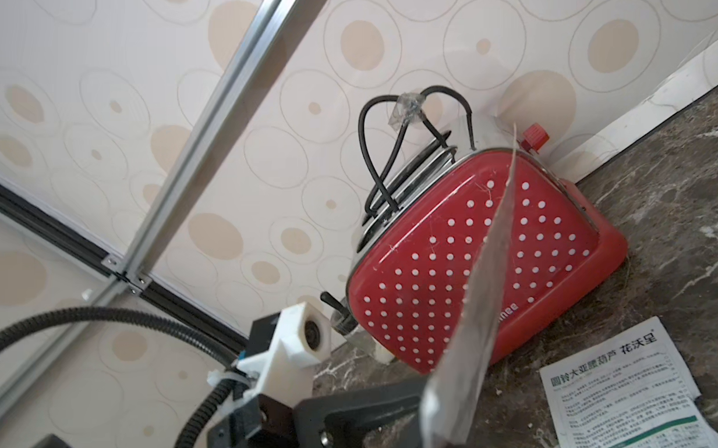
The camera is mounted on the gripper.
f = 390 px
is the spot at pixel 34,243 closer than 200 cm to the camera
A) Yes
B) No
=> A)
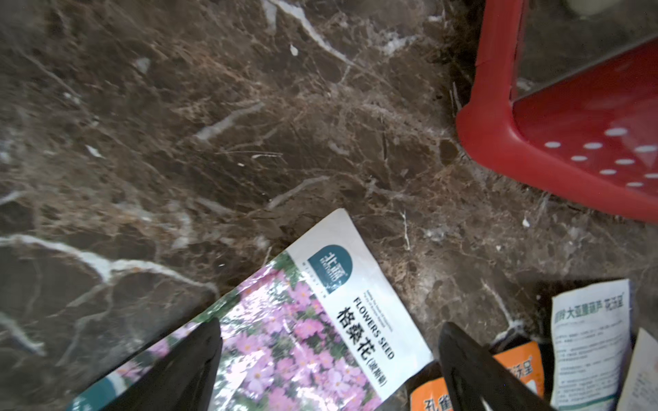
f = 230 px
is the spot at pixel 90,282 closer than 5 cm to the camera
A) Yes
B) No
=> B)
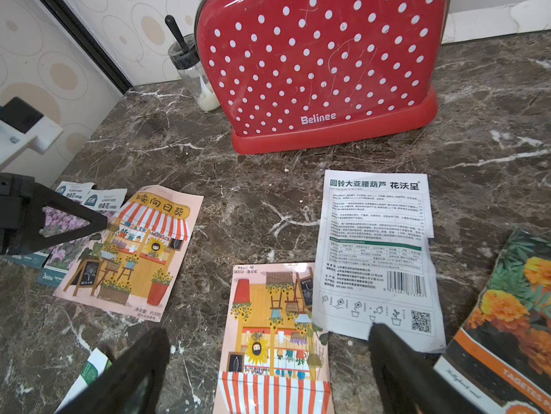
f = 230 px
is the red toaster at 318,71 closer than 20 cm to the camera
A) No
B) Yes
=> A)
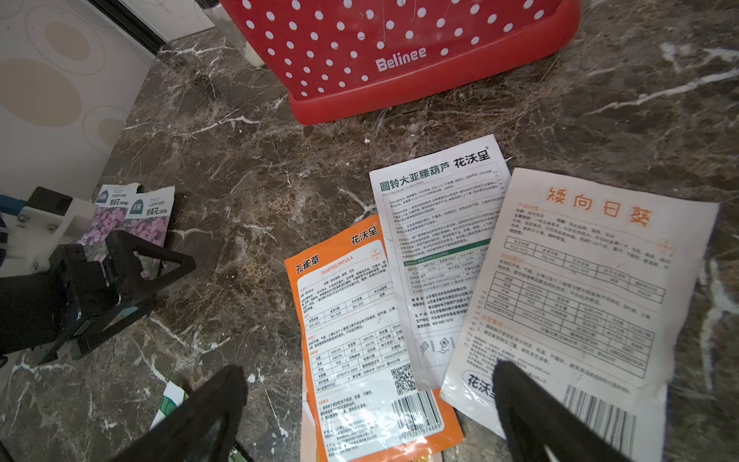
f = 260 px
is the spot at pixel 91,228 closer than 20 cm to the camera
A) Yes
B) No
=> B)
